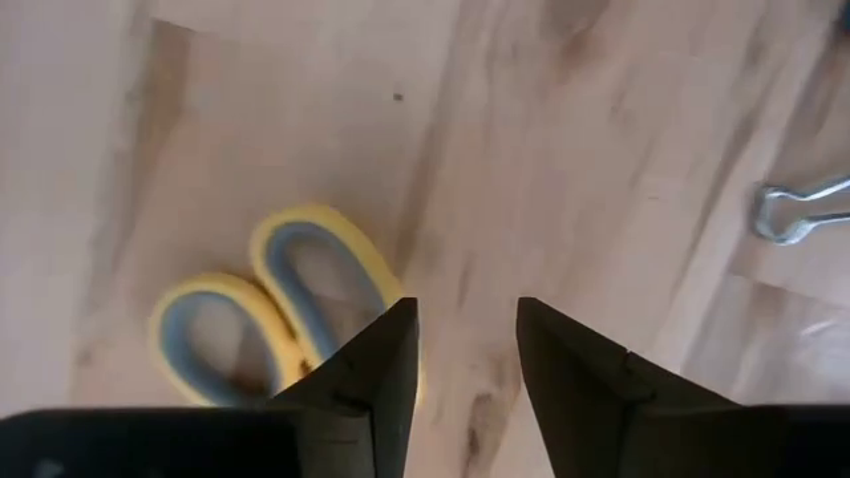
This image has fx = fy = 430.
* **jaw tip to the scissors at pixel column 287, row 312 distance:** 54 mm
